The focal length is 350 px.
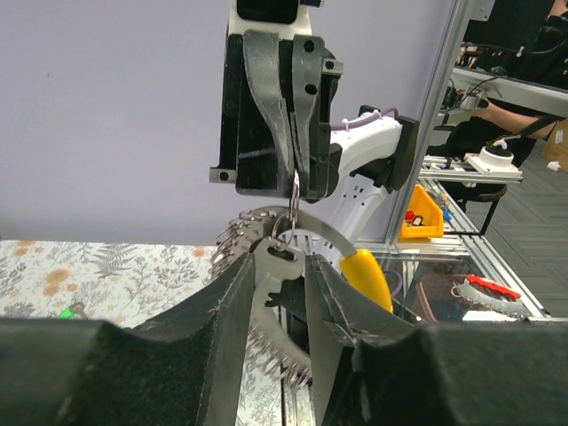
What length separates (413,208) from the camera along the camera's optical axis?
3.459 feet

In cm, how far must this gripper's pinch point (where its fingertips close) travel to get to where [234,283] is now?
4.7

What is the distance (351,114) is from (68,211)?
0.718m

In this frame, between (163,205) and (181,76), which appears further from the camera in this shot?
(163,205)

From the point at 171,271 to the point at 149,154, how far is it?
268 millimetres

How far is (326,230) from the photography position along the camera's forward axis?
160 millimetres

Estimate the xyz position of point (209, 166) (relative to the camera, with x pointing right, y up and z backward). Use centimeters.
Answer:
(-17.9, 11.9, -80.3)

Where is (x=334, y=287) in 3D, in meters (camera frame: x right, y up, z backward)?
(0.014, -0.020, -0.102)

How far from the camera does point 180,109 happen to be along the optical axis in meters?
0.727

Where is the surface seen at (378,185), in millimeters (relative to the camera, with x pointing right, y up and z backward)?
(149, 51, -555)

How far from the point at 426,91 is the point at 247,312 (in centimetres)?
75.0

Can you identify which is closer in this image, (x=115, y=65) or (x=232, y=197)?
(x=115, y=65)

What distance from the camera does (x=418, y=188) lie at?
1.039 m

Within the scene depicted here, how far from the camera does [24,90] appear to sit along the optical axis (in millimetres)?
689

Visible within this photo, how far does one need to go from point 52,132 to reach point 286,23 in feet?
2.350

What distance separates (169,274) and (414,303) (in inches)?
21.44

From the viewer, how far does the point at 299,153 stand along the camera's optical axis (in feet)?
0.534

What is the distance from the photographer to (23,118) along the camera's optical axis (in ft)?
2.356

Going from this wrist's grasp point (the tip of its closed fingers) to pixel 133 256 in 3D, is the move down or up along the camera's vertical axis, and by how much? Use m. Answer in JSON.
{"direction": "down", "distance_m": 0.072}

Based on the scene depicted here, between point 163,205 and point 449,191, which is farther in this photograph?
point 449,191

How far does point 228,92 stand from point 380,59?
584 mm

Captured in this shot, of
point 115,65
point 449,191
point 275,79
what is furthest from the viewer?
point 449,191

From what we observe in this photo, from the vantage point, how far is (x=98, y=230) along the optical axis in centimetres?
88.0

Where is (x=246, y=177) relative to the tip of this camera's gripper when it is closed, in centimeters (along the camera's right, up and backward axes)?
(-2.1, 4.3, -6.2)

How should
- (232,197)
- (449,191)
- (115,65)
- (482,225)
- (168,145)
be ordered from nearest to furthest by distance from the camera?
(115,65), (168,145), (232,197), (449,191), (482,225)

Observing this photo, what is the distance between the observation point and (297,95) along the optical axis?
0.193 metres

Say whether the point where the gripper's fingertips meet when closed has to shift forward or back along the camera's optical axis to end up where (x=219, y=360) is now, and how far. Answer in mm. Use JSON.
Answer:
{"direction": "back", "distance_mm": 81}
